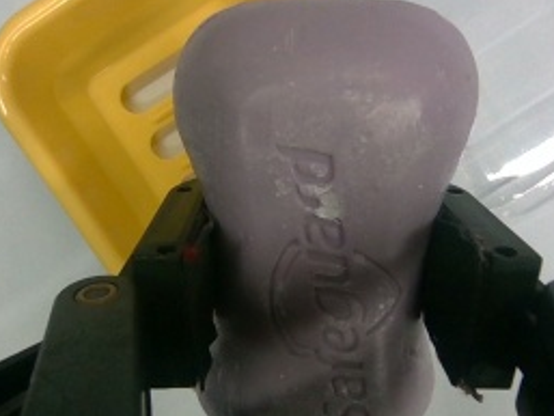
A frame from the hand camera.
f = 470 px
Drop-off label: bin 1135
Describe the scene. A dark gripper is holding a purple bar of soap with lettering pressed into it. Behind it, a yellow tray with slots and a clear, shiny plastic item rest on a pale surface.
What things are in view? A purple bar of soap, a yellow slotted tray, a clear plastic item and dark gripper jaws are in view.
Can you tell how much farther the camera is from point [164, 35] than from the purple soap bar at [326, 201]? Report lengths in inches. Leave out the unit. 2.8
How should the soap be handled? Grip it firmly but gently by its narrow middle, since soap can be slippery and dents easily.
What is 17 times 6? 17 times 6 is 102.
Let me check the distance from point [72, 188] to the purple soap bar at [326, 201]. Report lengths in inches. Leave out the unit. 3.2
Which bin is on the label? The label says bin 1135.
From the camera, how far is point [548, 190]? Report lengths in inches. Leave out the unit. 6.6
